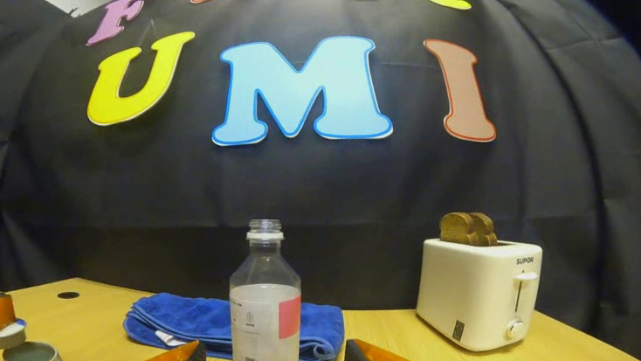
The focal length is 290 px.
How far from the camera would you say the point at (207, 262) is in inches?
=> 19.6 inches
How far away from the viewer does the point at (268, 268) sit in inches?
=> 7.4 inches
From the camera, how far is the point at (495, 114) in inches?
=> 21.3 inches
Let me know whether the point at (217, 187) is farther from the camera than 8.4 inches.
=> yes
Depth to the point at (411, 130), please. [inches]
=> 20.9 inches
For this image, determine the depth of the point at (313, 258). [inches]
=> 19.5 inches
